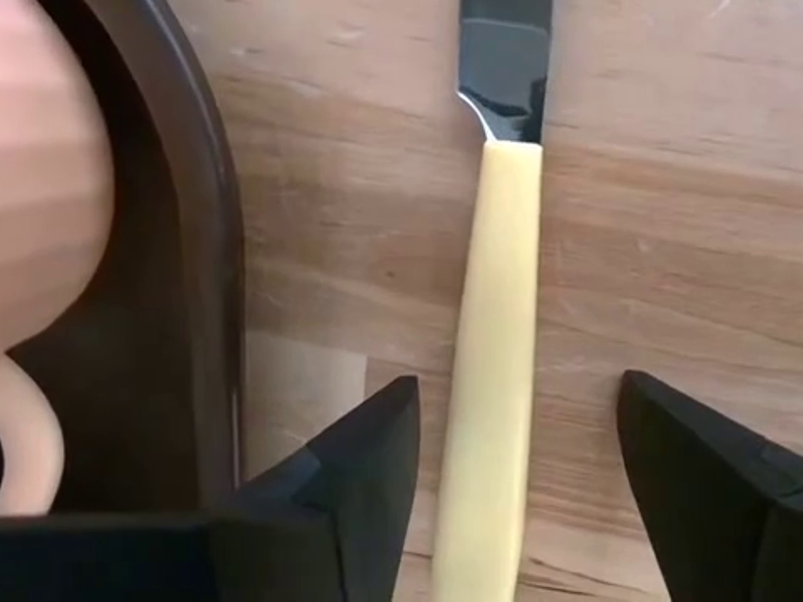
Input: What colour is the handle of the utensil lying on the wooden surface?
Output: The handle is pale yellow.
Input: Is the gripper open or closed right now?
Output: It's open.
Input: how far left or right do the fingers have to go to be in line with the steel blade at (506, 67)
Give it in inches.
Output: 0.2 left
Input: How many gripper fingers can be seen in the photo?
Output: Two gripper fingers can be seen.
